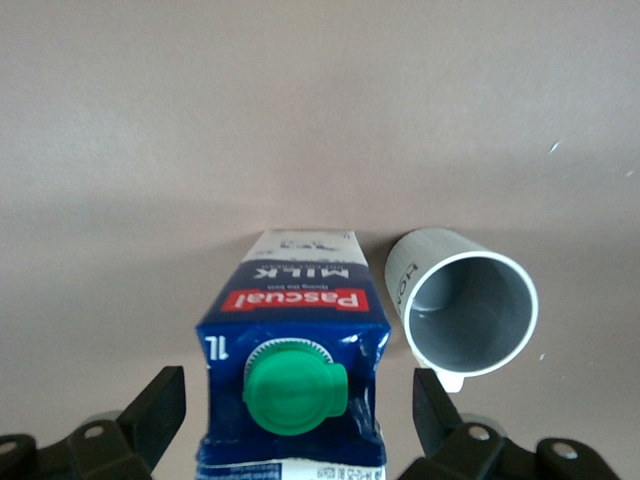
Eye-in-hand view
- State the up/down offset of the milk near [295, 299] from the gripper's pointing line in the gripper frame. In m, please. Round it.
= up 0.04
- What distance separates the milk near [295, 299] from the camera? In m, please. Round it.
= 0.16
